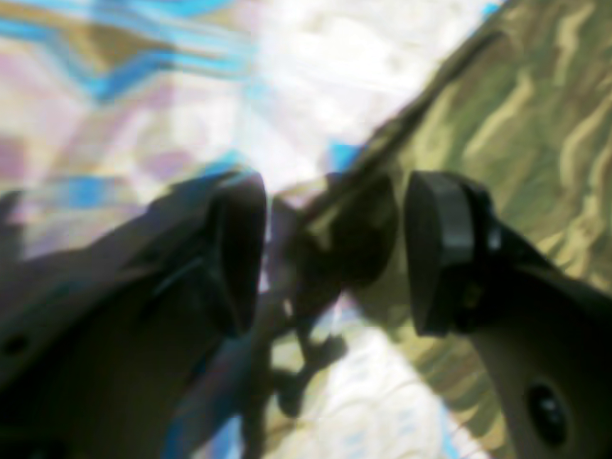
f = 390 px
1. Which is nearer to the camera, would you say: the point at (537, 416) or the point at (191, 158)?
That would be the point at (537, 416).
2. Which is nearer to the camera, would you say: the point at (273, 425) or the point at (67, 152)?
That would be the point at (67, 152).
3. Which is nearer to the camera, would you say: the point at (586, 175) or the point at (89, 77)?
That would be the point at (89, 77).
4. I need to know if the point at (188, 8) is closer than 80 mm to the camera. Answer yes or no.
No
